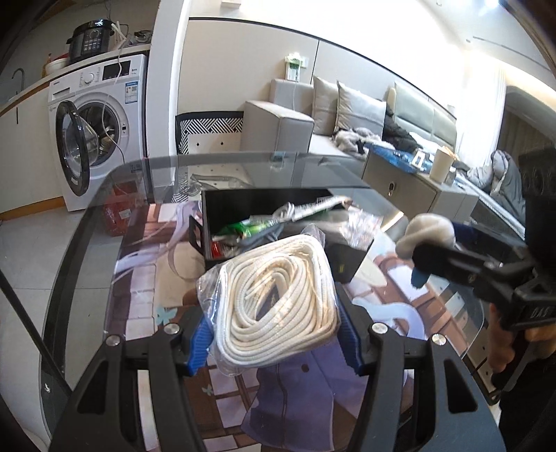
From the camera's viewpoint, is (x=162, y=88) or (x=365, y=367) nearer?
(x=365, y=367)

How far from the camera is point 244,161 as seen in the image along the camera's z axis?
58.7 centimetres

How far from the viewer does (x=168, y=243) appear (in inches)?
10.56

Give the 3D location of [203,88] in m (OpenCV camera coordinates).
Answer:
(-0.532, -1.043, 1.237)

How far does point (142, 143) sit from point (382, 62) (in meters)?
2.21

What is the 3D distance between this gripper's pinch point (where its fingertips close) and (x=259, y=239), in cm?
8.6

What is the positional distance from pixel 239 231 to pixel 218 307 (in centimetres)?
12.5

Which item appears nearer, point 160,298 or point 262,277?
point 262,277

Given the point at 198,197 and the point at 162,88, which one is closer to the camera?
the point at 198,197

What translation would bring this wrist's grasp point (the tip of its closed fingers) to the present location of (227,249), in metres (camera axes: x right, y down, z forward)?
(-0.052, -0.016, 0.093)

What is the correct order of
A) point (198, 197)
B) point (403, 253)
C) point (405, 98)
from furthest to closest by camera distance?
point (405, 98) → point (198, 197) → point (403, 253)

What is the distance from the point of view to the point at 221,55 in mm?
1106

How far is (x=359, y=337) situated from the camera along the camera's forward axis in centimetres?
7.2

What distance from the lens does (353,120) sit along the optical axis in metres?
1.27

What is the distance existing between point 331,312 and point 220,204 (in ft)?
0.69

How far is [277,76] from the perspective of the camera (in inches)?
52.83

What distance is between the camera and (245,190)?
0.26 m

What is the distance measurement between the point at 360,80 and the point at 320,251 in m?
2.12

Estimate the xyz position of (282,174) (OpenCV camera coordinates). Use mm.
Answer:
(15, -146, 539)

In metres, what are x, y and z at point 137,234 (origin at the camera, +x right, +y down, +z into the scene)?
(-0.207, 0.005, 0.268)

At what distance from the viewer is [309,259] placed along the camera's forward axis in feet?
0.37

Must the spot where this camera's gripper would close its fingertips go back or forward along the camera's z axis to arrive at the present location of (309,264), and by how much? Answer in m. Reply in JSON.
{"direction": "back", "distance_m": 0.019}

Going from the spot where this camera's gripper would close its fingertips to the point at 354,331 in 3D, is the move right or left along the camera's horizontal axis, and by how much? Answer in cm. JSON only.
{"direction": "right", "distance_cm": 3.2}

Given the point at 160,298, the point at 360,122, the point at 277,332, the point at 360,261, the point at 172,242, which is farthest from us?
the point at 360,122

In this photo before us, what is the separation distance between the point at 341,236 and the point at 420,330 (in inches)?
6.93

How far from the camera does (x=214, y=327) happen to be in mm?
88

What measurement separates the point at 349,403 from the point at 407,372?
3.13 inches
